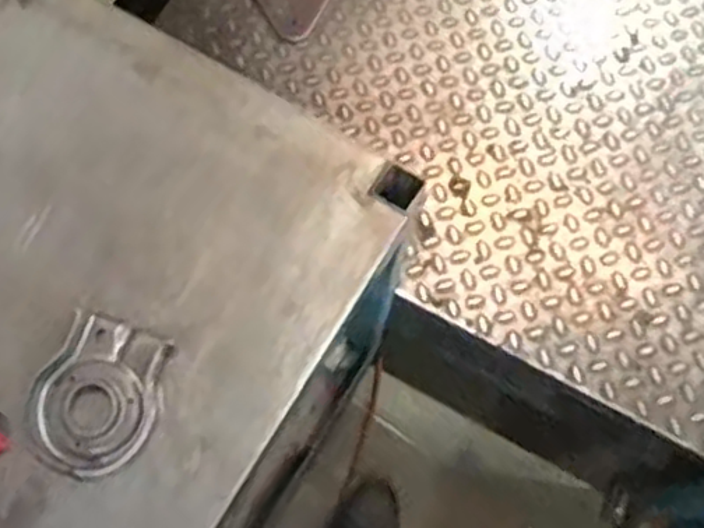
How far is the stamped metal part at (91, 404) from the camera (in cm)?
69.2
